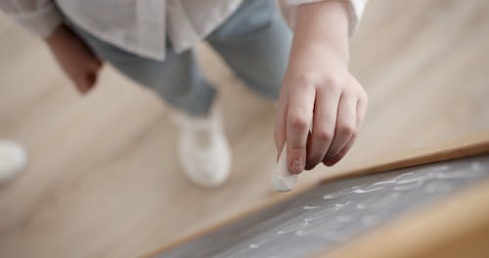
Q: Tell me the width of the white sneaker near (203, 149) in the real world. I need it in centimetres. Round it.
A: 8 centimeters.
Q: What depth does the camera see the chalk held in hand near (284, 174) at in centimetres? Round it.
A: 66 centimeters.
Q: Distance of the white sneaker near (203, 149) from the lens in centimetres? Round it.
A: 117 centimeters.
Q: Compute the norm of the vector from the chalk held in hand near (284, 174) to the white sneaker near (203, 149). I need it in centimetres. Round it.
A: 52 centimeters.
